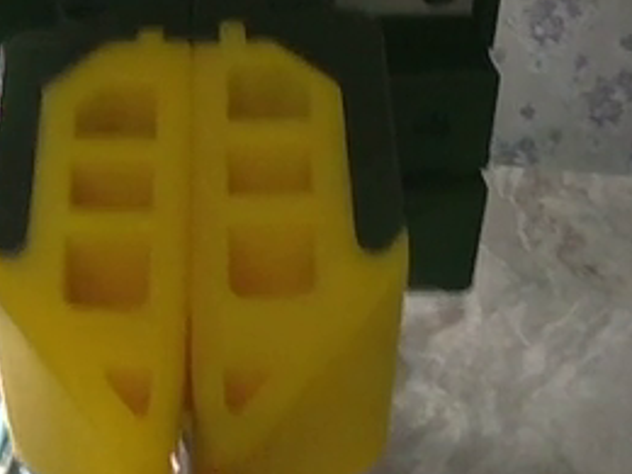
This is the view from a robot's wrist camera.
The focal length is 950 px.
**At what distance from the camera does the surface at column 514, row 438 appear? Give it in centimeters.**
51.2 centimeters.

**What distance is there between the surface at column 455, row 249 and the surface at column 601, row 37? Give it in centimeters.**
Somewhere around 57.9 centimeters.

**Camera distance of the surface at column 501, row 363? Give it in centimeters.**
Its depth is about 55.3 centimeters.

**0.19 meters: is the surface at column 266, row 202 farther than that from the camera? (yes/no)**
no

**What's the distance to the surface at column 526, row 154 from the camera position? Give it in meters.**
Somewhere near 0.769 meters.

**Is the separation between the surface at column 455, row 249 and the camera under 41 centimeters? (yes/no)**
yes

